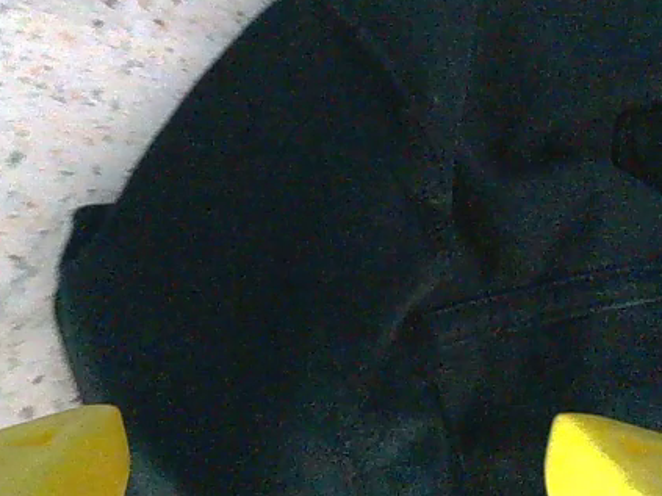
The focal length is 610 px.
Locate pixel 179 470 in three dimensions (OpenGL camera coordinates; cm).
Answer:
(-3.5, -5.1, -14.2)

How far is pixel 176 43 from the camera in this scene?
0.167 meters

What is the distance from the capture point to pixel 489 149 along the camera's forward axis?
0.632 ft

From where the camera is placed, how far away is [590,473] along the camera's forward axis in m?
0.080

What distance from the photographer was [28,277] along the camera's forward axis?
0.161 metres

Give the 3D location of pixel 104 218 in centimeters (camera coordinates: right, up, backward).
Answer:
(-6.0, 0.8, -15.9)

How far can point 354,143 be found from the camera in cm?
15.3

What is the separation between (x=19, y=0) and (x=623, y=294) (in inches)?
8.08

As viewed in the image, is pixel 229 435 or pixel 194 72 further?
pixel 194 72

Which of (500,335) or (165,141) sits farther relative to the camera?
(500,335)

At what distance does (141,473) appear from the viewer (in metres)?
0.142

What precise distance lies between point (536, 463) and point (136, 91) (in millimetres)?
166

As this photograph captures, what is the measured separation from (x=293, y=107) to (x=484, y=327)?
9.5 centimetres

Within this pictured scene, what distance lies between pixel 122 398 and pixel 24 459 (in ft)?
0.229

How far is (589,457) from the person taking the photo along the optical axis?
0.081 m

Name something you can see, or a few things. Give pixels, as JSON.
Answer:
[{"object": "t-shirt", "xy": [421, 235]}]

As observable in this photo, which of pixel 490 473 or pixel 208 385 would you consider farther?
pixel 490 473

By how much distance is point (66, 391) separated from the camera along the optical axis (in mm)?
165
